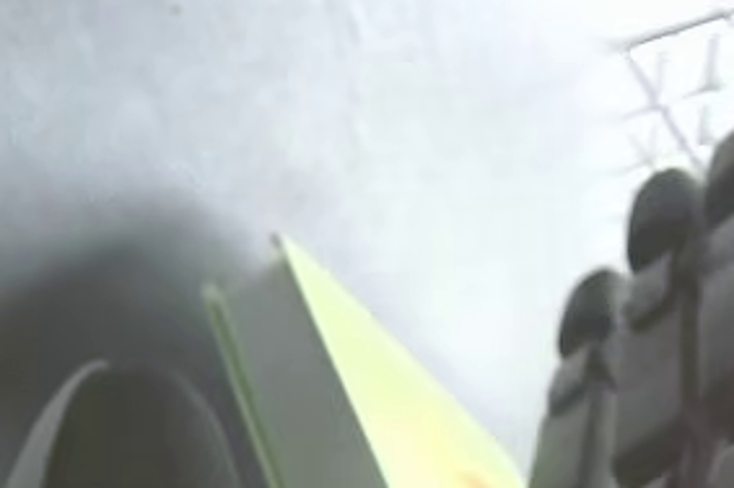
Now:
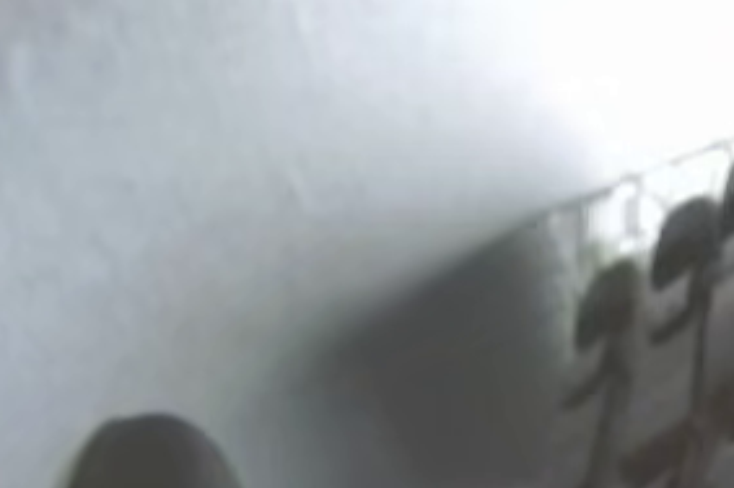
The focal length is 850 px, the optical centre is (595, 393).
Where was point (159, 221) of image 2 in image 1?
[207, 53]
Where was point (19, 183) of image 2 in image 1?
[54, 0]
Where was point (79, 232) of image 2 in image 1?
[121, 64]
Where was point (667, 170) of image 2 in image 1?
out of view
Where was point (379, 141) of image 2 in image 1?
out of view
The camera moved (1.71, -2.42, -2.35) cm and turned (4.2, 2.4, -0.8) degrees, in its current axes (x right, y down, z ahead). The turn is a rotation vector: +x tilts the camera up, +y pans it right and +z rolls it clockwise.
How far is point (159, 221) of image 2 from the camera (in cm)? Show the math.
In image 1: (207, 53)
Lens distortion: small
With the camera's turn undone = (207, 53) rotated by (-4.2, -2.4, 0.8) degrees = (179, 112)
Parallax in y = 112 - 221 = -109 px
Pixels from centre = 112 - 393 = -281 px
Depth = (focal length × move down - pixels from centre × move ahead) / parallax = (850 × (-2.42) - (-281) × (-2.35)) / (-109) = (-2057 - 660.35) / (-109) = -2717.35 / (-109) = 24.9 cm
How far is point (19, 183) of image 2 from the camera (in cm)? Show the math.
In image 1: (54, 0)
Lens distortion: small
With the camera's turn undone = (54, 0) rotated by (-4.2, -2.4, 0.8) degrees = (26, 56)
Parallax in y = 56 - 183 = -127 px
Pixels from centre = 56 - 393 = -337 px
Depth = (focal length × move down - pixels from centre × move ahead) / parallax = (850 × (-2.42) - (-337) × (-2.35)) / (-127) = (-2057 - 791.95) / (-127) = -2848.95 / (-127) = 22.4 cm
